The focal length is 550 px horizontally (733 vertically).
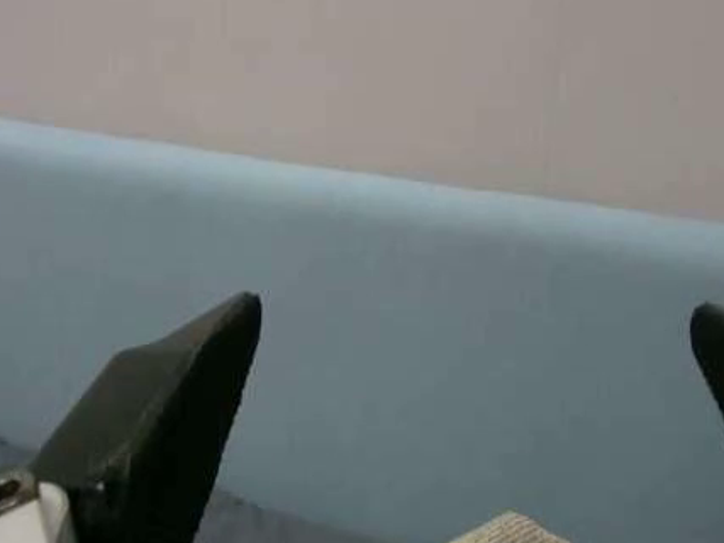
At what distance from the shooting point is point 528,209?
27.82 inches

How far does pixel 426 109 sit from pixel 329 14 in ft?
0.586

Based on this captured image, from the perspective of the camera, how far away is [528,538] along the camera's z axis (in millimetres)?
453

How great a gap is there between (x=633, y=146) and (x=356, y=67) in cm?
41.6

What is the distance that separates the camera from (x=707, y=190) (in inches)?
29.06

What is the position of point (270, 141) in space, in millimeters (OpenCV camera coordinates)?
(-141, -151, 905)

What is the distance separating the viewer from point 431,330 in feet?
2.420

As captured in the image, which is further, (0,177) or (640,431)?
(0,177)

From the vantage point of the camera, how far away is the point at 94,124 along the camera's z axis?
3.222 ft

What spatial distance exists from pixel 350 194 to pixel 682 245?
1.424 feet

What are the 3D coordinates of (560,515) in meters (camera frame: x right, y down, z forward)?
(0.269, 0.248, 0.707)

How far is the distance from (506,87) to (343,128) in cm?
25.1

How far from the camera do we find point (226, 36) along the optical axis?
35.44 inches

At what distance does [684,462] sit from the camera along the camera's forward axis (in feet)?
2.157

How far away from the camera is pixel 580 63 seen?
0.765m

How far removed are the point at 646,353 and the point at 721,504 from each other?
0.180 metres

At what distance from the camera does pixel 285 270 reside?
789mm

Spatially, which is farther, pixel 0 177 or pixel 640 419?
pixel 0 177

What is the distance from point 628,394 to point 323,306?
1.375 ft

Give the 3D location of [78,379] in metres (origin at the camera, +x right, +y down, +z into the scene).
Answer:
(-0.433, 0.127, 0.898)
